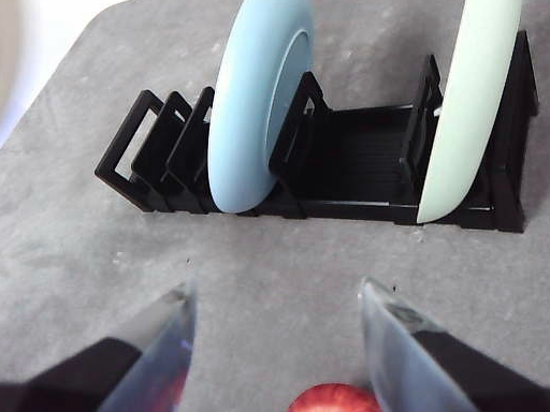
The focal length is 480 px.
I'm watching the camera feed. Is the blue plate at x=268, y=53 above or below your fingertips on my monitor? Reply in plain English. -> In the camera image, the blue plate at x=268, y=53 is above the fingertips.
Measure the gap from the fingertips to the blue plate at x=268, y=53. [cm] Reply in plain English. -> From the end effector fingertips to the blue plate at x=268, y=53 it is 22.2 centimetres.
